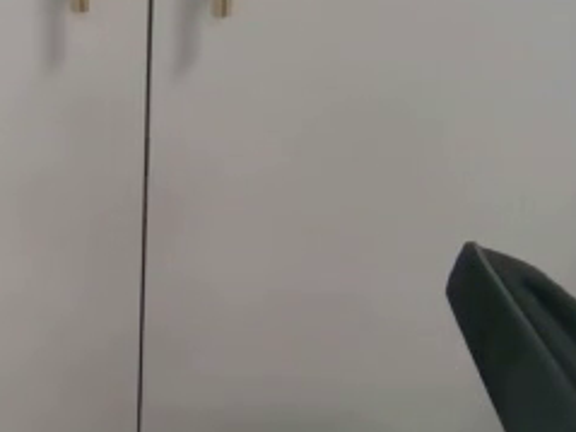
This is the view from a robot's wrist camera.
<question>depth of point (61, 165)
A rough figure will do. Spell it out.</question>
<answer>Fifty-one centimetres</answer>
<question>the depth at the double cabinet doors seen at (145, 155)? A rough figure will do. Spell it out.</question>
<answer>Fifty-two centimetres</answer>
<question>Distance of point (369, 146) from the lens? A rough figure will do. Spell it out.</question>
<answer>Fifty-three centimetres</answer>
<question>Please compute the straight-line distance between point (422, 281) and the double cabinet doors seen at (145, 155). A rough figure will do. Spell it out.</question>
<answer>Twenty-three centimetres</answer>
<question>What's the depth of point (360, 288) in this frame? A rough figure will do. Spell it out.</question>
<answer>Sixty centimetres</answer>
